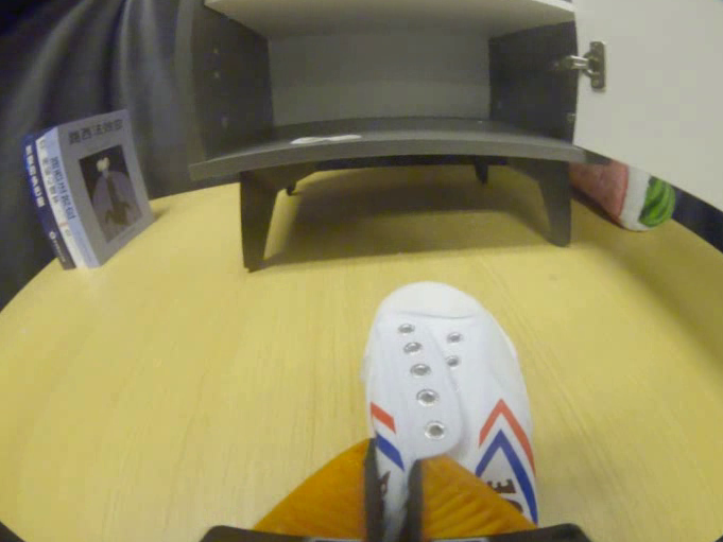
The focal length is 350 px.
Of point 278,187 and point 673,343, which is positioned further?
point 278,187

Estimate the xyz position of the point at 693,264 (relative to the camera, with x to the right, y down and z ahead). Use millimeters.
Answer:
(388, -27, 272)

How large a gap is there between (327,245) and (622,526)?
1.183ft

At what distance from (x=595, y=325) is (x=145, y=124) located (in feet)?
2.917

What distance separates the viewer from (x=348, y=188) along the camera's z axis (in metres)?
0.534

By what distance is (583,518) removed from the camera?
95mm

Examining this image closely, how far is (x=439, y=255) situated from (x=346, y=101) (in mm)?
357

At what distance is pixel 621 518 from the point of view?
86 millimetres

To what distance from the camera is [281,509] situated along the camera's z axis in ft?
0.274

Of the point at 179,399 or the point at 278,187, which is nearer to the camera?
the point at 179,399

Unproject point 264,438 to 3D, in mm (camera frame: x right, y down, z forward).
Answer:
(-57, 104, 167)

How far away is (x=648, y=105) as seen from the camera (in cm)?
16.0

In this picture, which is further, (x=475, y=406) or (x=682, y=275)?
(x=682, y=275)

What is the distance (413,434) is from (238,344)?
0.539ft

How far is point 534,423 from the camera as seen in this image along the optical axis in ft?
0.499

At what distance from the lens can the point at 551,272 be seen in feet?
0.920

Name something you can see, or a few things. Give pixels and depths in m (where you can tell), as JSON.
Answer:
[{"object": "white shoe", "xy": [444, 384], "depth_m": 0.137}, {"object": "pale wooden table", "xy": [136, 395], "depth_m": 0.203}, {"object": "metal hinge", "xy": [591, 64]}, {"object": "white cabinet door", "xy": [720, 129]}, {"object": "book", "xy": [90, 188]}, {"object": "grey shoe cabinet", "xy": [391, 66], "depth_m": 0.462}]

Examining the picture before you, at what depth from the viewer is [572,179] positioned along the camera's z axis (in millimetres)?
466
